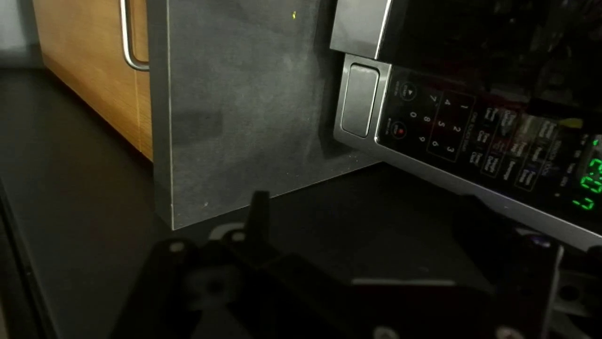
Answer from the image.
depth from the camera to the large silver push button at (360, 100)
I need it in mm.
335 mm.
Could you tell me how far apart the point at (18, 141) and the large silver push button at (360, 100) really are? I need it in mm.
517 mm.
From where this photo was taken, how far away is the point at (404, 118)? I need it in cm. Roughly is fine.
31 cm.
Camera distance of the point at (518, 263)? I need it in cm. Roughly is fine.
10 cm.
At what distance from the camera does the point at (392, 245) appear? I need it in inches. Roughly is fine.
14 in.
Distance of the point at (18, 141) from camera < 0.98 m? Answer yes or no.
Yes.
